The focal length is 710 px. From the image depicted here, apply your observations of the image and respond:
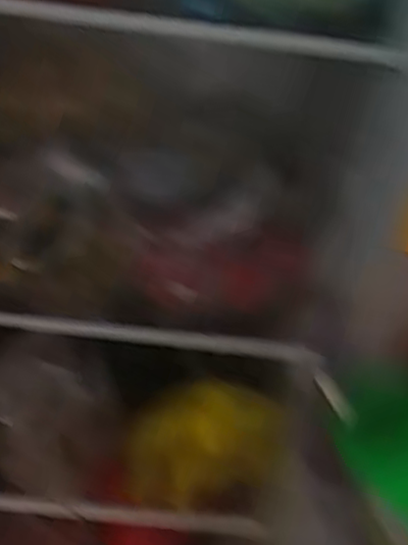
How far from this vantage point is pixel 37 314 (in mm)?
658

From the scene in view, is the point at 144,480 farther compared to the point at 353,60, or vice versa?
the point at 144,480

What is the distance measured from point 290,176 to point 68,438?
38.0 cm

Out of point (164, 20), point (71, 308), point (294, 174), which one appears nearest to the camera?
point (164, 20)

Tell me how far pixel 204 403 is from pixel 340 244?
220 millimetres

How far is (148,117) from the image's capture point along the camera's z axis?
0.824m

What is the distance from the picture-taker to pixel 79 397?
30.13 inches

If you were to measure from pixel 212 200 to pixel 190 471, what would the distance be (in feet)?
1.106

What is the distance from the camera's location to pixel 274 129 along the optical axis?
739 millimetres

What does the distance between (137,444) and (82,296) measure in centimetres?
23.3

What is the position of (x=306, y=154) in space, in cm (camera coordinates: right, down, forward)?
(9.9, -11.4, 70.6)

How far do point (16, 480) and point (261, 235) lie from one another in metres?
0.401

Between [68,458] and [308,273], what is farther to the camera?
[68,458]

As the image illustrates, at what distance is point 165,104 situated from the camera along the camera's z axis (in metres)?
0.817

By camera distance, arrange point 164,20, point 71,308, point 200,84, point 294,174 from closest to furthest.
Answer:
point 164,20 < point 71,308 < point 294,174 < point 200,84

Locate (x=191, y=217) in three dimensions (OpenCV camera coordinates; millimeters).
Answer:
(-13, -55, 723)

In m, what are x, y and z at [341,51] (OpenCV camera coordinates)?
(0.103, -0.166, 0.555)

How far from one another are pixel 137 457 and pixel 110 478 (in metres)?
0.040

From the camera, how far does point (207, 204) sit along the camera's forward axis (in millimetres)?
712

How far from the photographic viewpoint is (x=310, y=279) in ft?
2.344

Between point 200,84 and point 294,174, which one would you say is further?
point 200,84

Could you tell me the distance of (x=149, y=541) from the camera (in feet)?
3.333

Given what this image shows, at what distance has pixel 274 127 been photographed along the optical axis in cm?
73.8
